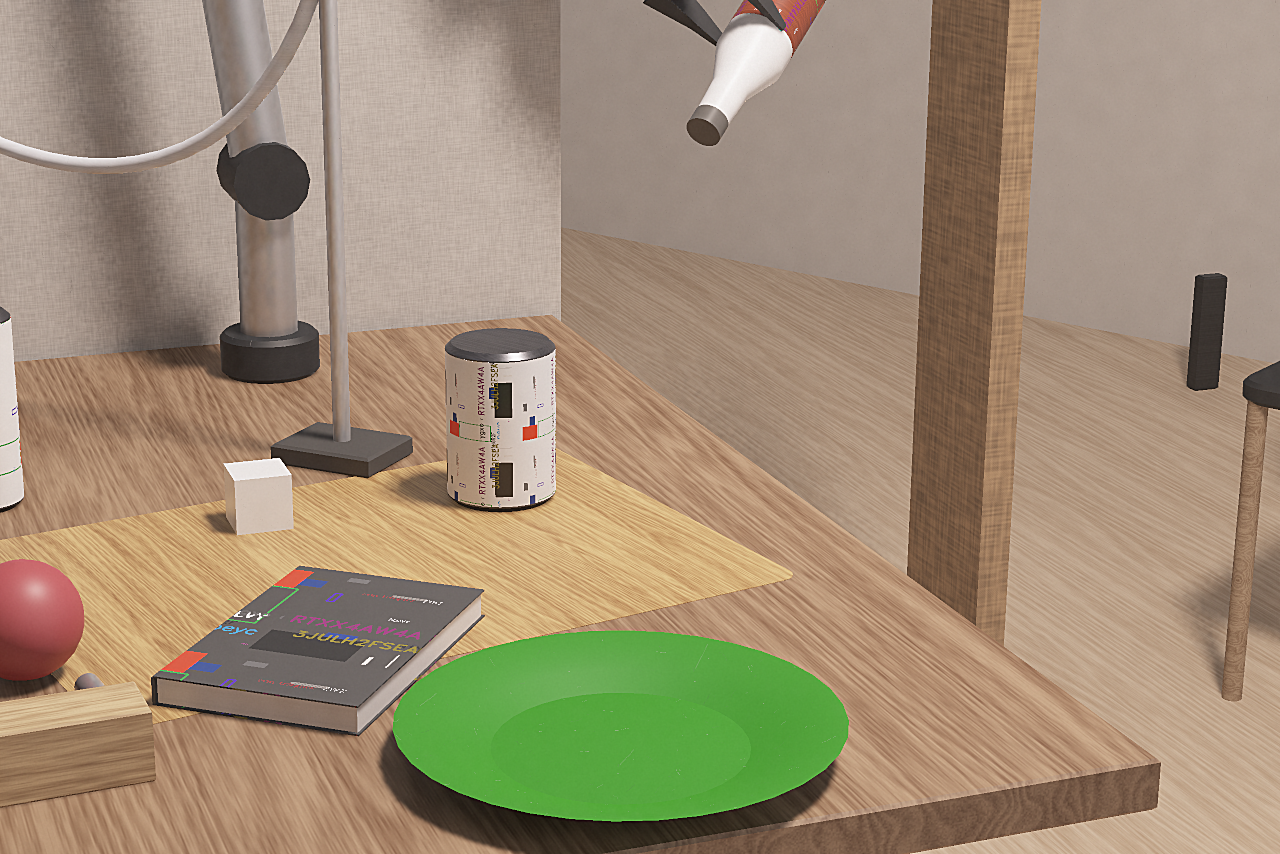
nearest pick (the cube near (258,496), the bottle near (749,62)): the cube
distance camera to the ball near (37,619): 1.3 meters
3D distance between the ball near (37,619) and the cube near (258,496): 0.3 meters
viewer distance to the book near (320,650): 1.3 meters
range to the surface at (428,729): 1.2 meters
